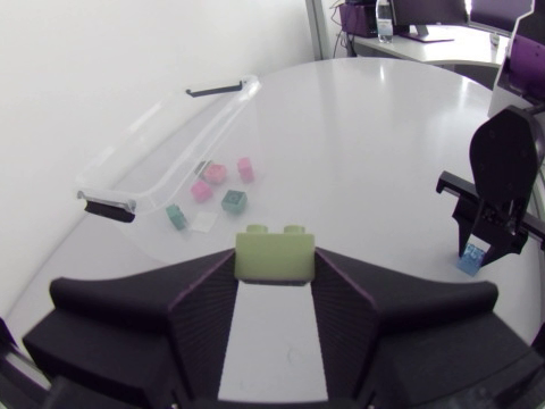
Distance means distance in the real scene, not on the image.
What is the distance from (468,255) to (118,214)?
0.407 metres

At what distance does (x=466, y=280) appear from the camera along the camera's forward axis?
0.250 m

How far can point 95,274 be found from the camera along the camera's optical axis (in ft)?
1.249

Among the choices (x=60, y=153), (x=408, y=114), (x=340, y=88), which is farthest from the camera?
(x=340, y=88)

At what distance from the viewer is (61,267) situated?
40.7 cm

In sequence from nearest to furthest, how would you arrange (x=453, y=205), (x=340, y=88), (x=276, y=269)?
(x=276, y=269) → (x=453, y=205) → (x=340, y=88)

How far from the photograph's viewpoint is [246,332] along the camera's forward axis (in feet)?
0.917

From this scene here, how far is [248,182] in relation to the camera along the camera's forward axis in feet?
1.414

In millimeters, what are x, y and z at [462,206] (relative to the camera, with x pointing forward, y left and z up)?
(229, -211, -6)

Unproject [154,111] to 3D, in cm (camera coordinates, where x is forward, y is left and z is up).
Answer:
(39.0, 20.4, 15.6)

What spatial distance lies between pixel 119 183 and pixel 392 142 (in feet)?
1.626

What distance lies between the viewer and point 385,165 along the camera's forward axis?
426mm

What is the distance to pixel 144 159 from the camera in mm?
380

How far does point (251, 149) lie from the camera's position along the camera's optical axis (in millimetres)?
416

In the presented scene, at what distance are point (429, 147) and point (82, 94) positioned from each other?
76.5 cm

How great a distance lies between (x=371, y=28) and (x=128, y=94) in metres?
1.260

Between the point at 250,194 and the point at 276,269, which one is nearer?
the point at 276,269

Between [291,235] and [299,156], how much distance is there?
16.02 inches

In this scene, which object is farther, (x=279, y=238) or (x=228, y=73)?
(x=228, y=73)

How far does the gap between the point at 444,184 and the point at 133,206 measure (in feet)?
1.070

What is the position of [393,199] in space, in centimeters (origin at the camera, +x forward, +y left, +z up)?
(37.1, -18.8, 0.6)

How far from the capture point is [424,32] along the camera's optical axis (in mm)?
1084

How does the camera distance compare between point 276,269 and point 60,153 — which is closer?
point 276,269
